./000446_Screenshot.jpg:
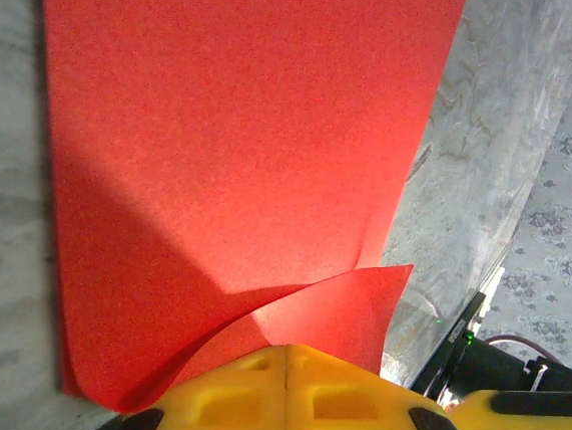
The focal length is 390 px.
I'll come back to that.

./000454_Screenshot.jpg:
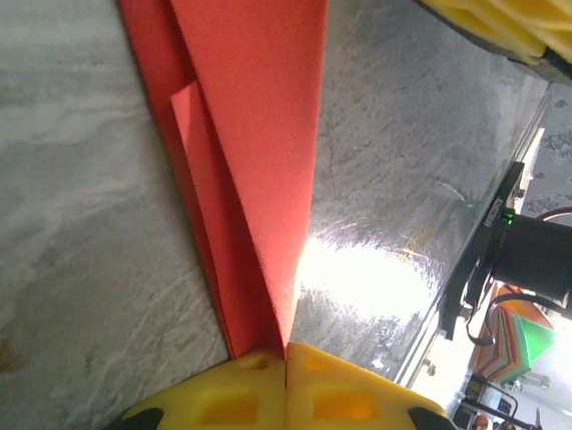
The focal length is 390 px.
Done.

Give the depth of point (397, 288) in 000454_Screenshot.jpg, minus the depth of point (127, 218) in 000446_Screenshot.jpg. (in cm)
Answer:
12.6 cm
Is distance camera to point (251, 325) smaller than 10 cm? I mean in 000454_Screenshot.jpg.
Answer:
Yes
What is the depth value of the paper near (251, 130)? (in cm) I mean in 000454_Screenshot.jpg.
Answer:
Around 6.6 cm
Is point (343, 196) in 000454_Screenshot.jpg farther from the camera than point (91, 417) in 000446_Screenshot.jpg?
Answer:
Yes
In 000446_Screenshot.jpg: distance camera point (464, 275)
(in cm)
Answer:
Around 31.4 cm
